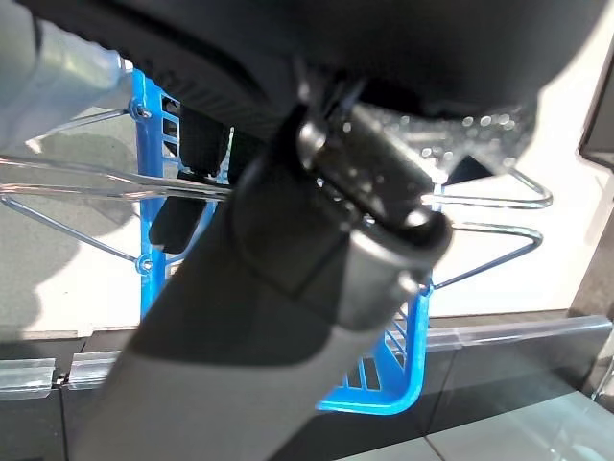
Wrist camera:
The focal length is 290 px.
The depth of point column 601, row 358 is 1.084 m.
Seen from the camera, point column 41, row 320 lies at a depth of 0.499 m.
The camera sees point column 133, row 247 at a depth of 0.527 m.
Point column 432, row 337 sits 0.721 m from the camera.
The Euclidean distance from point column 450, row 359 to point column 432, row 337 measures 0.080 m.
Depth comparison of point column 450, row 359 and point column 587, row 381: the farther is point column 587, row 381.
